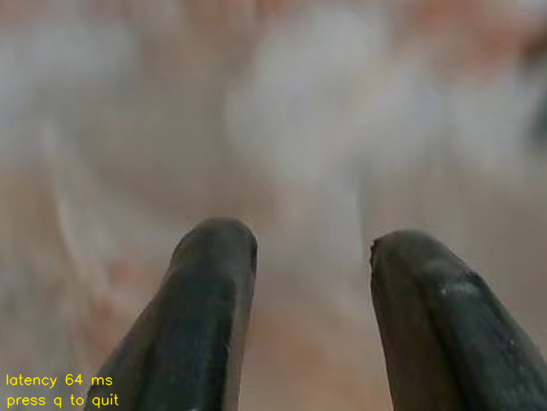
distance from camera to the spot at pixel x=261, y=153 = 0.16 m
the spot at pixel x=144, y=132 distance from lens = 0.16 m
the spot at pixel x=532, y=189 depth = 0.16 m
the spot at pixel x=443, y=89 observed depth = 0.14 m
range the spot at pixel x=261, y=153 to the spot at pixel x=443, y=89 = 0.05 m
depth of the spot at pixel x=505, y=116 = 0.15 m
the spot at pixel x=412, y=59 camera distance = 0.14 m
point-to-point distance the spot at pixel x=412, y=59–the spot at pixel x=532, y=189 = 0.06 m
